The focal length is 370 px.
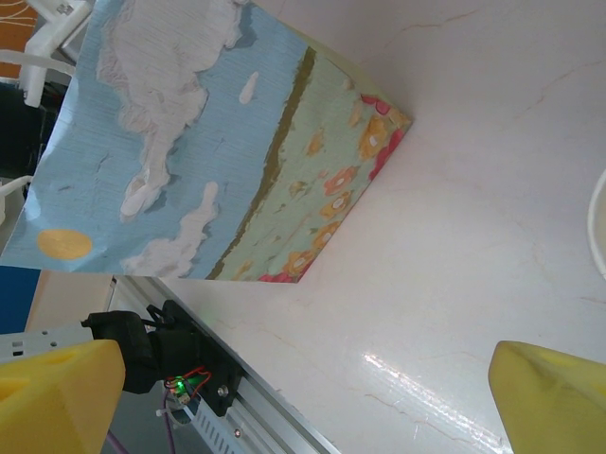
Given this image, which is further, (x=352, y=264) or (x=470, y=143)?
(x=352, y=264)

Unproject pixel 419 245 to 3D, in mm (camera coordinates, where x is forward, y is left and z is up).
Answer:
(329, -105, -16)

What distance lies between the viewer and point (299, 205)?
319mm

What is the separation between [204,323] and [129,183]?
0.354 meters

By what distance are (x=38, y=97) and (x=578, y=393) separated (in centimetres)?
28.0

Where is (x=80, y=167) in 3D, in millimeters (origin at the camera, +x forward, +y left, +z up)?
(189, 113, 30)

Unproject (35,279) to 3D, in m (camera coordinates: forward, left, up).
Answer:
(0.637, 0.459, -0.091)

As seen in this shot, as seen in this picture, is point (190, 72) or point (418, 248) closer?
point (190, 72)

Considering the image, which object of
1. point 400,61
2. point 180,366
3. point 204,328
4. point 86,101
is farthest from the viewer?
point 204,328

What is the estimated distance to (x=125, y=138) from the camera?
0.192 m

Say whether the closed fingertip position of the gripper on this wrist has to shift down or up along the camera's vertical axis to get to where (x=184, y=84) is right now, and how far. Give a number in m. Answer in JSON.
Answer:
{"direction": "up", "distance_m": 0.108}

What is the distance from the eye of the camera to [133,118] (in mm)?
188

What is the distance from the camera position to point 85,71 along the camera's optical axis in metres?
0.163

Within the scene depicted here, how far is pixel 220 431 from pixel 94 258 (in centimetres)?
33.6

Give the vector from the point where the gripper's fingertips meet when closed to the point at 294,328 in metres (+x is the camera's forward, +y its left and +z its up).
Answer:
(0.317, 0.009, -0.079)

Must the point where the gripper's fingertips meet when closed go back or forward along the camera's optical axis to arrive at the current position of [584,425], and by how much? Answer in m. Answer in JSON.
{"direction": "back", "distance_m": 0.030}

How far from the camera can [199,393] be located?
499 millimetres

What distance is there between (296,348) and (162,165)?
10.37 inches

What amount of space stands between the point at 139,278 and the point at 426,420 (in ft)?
1.763

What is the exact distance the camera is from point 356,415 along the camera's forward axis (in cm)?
34.5

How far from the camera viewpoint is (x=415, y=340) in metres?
0.319

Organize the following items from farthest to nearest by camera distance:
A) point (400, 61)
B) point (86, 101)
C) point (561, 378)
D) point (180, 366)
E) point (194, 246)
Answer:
point (180, 366), point (400, 61), point (194, 246), point (86, 101), point (561, 378)

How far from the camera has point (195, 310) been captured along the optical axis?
54.0 centimetres

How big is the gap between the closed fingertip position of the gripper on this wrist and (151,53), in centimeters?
15.8

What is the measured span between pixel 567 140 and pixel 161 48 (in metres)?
0.276

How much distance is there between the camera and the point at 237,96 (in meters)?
0.213

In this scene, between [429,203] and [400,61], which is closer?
[429,203]
